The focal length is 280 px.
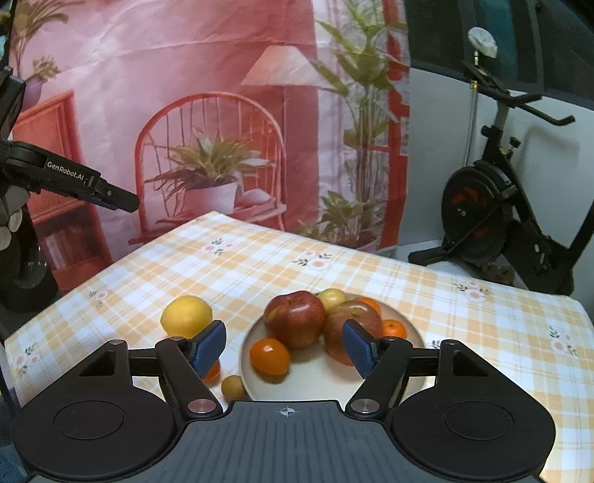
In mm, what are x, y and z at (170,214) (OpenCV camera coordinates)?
(-305, -122, 694)

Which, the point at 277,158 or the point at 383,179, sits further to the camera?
the point at 383,179

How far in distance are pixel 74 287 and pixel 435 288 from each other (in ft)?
2.890

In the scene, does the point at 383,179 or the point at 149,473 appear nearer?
the point at 149,473

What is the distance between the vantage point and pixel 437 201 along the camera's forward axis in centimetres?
139.1

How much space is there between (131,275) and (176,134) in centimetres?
37.1

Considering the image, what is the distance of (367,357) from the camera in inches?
3.75

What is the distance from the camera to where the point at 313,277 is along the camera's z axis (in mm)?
430

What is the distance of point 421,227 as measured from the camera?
4.834 ft

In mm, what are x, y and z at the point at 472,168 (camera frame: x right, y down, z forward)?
(887, -431, 1035)

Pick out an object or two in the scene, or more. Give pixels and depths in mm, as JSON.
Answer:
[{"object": "orange-checked floral tablecloth", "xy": [260, 260], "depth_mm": 483}, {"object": "small round yellow-brown fruit", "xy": [233, 386], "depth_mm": 238}, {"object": "large red apple", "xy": [295, 320], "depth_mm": 271}, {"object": "round cream ceramic plate", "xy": [316, 375], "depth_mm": 268}, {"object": "yellow-green apple", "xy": [332, 297], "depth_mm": 312}, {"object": "large yellow lemon-like fruit", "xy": [186, 316], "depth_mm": 295}]

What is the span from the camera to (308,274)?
0.439 meters

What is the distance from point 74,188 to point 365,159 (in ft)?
2.823

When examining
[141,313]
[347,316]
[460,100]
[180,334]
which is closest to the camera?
[347,316]

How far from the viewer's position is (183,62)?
0.515 m

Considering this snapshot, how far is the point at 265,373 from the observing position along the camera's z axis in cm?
26.4

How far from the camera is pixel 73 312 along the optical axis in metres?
0.360

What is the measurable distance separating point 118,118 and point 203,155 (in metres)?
0.247
